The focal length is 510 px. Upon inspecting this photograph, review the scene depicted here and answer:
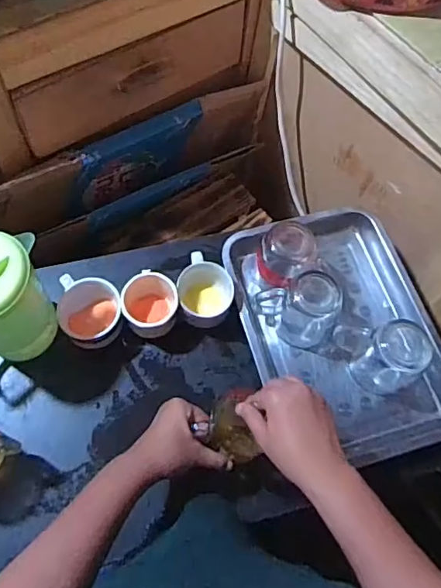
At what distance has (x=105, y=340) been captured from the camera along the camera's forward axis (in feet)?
2.420

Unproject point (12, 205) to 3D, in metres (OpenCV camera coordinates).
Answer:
(-0.363, -0.158, 0.860)

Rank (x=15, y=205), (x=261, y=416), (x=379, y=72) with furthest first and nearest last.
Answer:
1. (x=15, y=205)
2. (x=379, y=72)
3. (x=261, y=416)

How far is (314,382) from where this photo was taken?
766 mm

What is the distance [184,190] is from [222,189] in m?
0.085

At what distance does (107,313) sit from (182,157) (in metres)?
0.425

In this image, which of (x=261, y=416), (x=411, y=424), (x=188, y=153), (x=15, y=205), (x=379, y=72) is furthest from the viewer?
(x=188, y=153)

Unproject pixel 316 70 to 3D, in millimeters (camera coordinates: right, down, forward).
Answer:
(161, -376, 799)

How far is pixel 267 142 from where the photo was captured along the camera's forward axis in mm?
1073

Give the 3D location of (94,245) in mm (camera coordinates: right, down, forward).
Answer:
(-233, -94, 926)

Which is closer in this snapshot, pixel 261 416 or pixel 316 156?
pixel 261 416

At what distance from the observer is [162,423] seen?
606mm

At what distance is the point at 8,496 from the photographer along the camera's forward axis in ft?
2.272

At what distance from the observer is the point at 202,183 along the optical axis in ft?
3.194

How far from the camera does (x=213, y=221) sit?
3.286ft

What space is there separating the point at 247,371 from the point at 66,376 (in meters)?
0.254

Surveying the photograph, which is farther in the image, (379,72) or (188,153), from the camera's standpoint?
(188,153)

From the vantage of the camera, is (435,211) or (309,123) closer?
(435,211)

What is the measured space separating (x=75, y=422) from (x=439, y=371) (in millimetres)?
516

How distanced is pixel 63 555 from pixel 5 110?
1.802 ft

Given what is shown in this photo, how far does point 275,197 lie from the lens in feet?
3.749

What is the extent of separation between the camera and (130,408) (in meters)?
0.736

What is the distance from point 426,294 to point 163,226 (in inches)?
18.76
